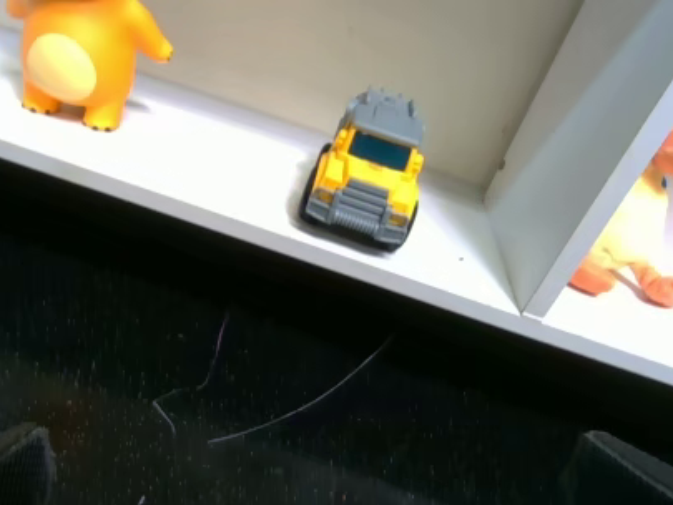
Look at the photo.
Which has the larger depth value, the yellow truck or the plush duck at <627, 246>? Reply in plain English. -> The farther one is the plush duck.
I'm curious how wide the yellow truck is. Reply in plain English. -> Around 5.5 cm across.
